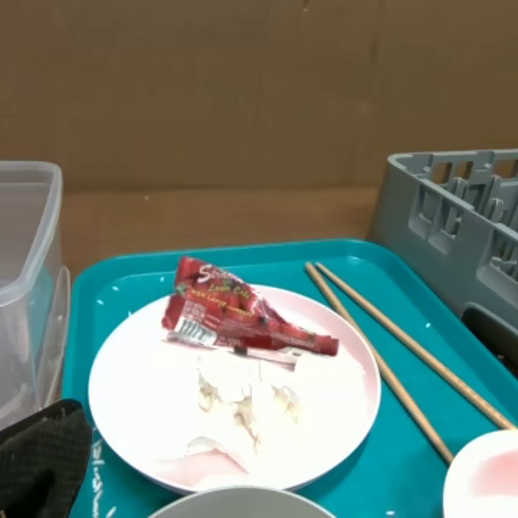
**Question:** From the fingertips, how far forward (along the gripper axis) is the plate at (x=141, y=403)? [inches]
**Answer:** 5.7

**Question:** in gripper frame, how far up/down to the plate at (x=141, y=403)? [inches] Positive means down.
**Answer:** 5.1

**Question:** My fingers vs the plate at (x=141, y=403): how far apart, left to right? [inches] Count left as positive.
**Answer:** 4.1

